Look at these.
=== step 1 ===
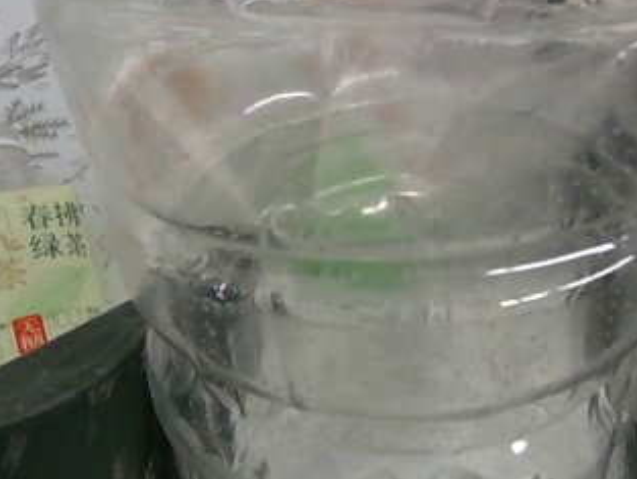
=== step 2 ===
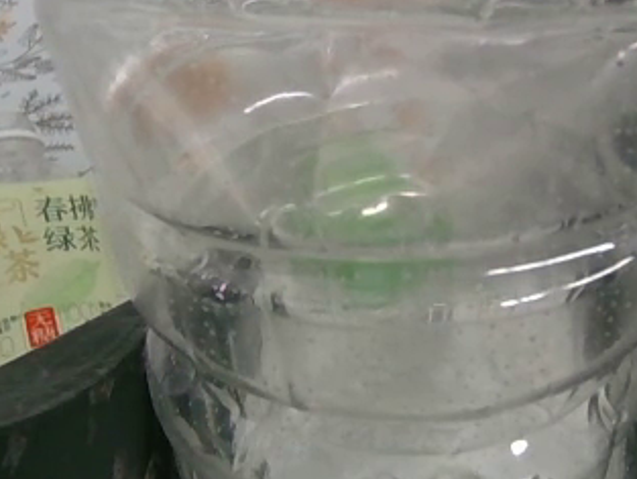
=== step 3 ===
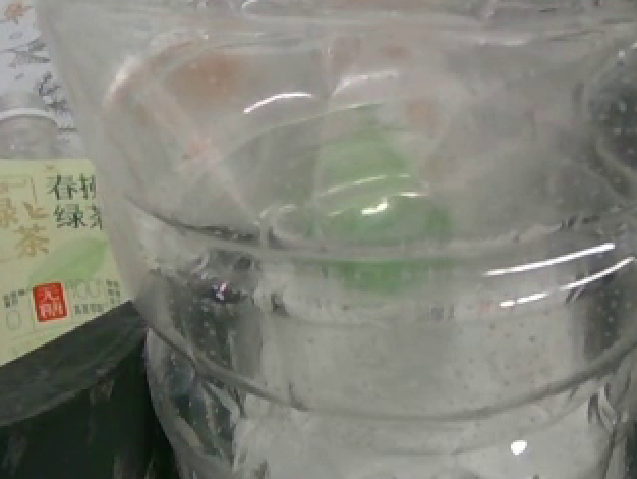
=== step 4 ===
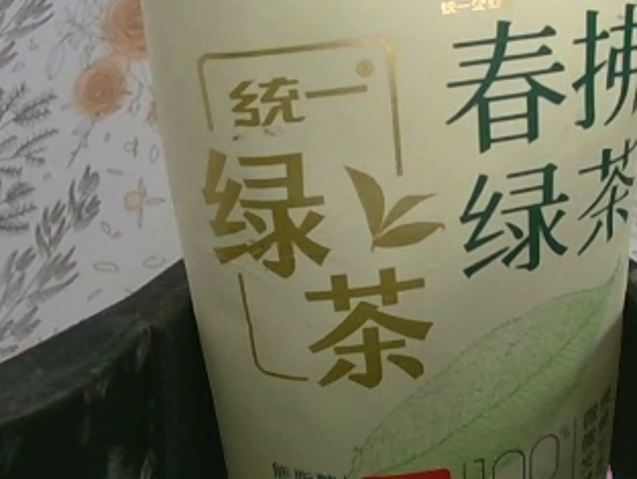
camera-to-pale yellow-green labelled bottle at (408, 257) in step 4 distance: 8.9cm.
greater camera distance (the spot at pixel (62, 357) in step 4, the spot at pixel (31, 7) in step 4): The spot at pixel (31, 7) in step 4.
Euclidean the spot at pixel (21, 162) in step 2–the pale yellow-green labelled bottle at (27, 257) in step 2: 6.3cm.
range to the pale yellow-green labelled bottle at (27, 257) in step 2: 37.0cm.
